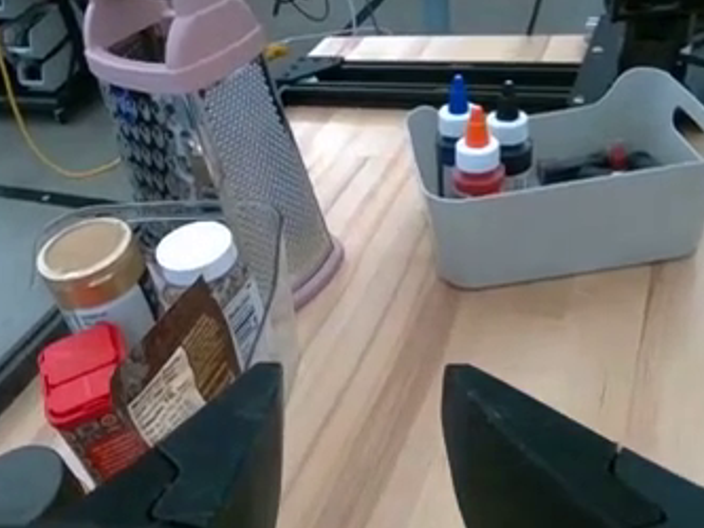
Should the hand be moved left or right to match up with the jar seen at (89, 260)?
To bring the tool in line with the jar seen at (89, 260), nudge it left.

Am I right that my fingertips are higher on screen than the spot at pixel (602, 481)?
Yes.

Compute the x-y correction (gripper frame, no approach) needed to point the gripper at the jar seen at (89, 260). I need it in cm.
The sideways and vertical offset from the gripper's axis to the jar seen at (89, 260) is 13.4 cm left and 6.8 cm down.

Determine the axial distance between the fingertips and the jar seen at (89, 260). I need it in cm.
Measured along the approach axis, the fingertips are short of the jar seen at (89, 260) by 27.7 cm.

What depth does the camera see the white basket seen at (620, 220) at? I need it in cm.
The white basket seen at (620, 220) lies at roughly 43.8 cm from the camera.

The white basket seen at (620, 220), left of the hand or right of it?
Aligning the TCP with the white basket seen at (620, 220) requires a shift to the right.

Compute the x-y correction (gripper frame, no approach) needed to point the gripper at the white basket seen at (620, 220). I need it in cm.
In the tool frame, pointing the fingers straight at the white basket seen at (620, 220) calls for a shift of 19.2 cm right and 5.8 cm down.

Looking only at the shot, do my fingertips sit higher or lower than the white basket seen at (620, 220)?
In the shot, the fingertips appear lower than the white basket seen at (620, 220).

